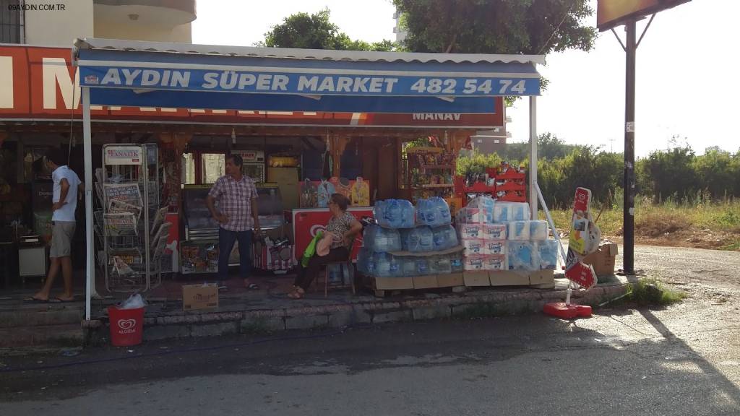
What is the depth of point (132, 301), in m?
6.930
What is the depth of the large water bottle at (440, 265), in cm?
837.5
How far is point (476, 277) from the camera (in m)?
8.516
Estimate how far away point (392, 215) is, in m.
8.227
